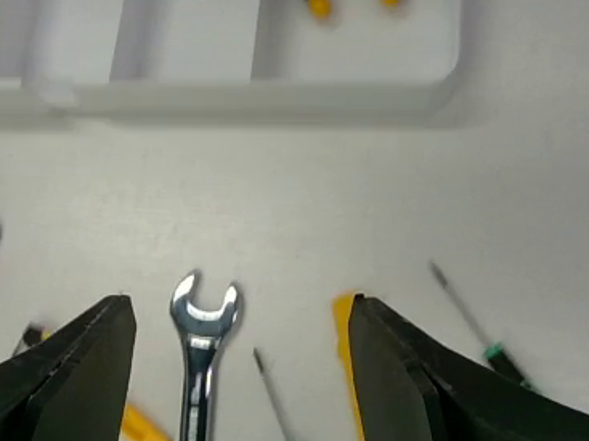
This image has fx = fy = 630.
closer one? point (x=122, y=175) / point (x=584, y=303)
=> point (x=584, y=303)
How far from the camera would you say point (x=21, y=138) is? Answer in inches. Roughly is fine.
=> 15
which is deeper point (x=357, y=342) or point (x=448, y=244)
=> point (x=448, y=244)
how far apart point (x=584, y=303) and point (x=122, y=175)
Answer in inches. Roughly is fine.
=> 10
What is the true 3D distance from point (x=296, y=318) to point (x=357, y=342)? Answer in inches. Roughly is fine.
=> 7
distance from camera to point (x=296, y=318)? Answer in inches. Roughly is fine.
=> 13
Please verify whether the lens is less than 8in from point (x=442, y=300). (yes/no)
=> no
